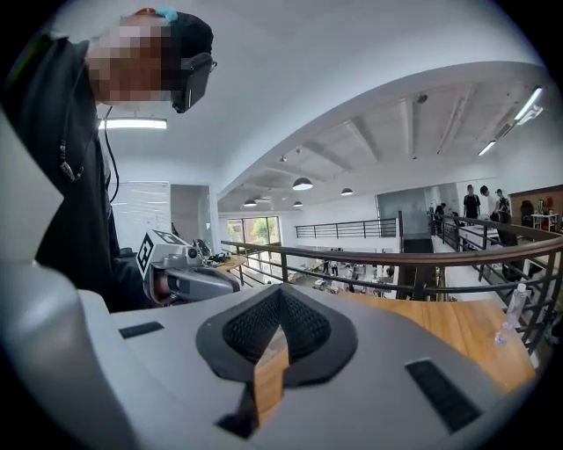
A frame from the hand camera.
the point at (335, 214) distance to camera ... 230 inches
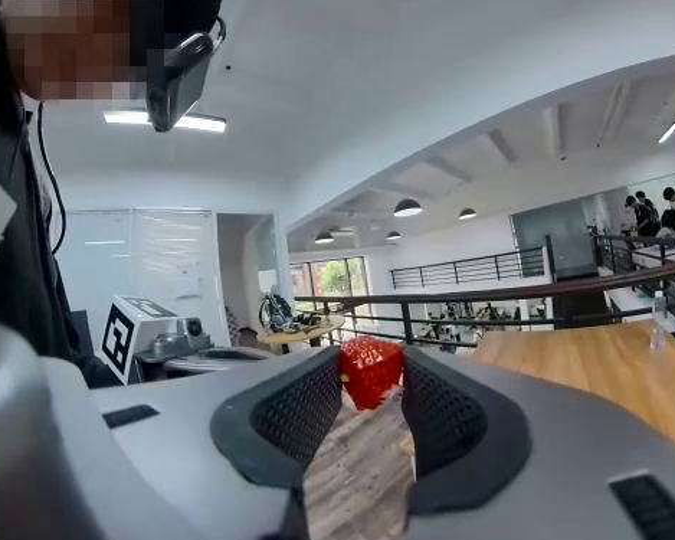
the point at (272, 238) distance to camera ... 125 inches
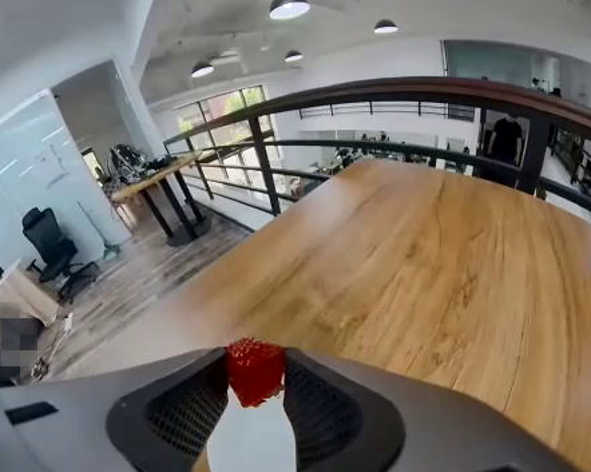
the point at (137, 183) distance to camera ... 52 inches
